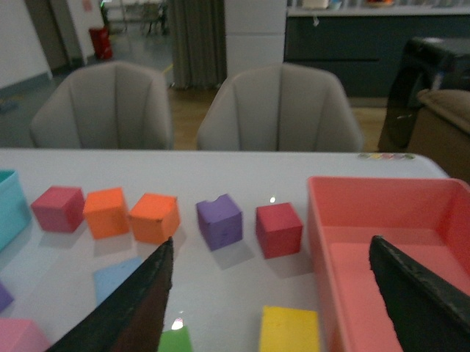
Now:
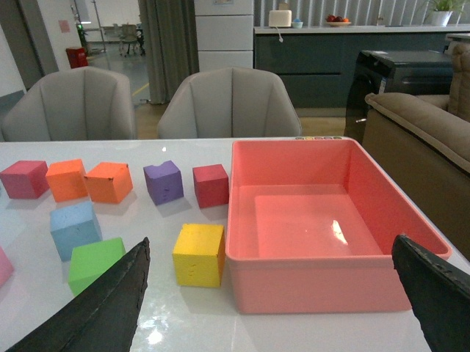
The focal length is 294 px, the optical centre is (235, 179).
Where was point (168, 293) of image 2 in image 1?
out of view
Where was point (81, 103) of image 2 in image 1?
[112, 102]
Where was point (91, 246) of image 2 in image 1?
hidden
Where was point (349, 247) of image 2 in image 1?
out of view
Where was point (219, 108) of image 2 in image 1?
[264, 111]
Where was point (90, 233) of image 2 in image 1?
hidden
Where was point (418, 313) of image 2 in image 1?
on the gripper
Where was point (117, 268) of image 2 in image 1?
on the gripper
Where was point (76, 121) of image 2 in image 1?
[107, 122]
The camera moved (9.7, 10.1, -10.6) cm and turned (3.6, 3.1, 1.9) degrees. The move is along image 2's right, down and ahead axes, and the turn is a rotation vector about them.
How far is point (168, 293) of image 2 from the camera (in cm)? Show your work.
In image 1: out of view, so can't triangulate
Depth by eye ≈ 40.1 cm
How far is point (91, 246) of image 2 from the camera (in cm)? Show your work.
In image 1: hidden, so can't triangulate
Depth by eye ≈ 38.8 cm
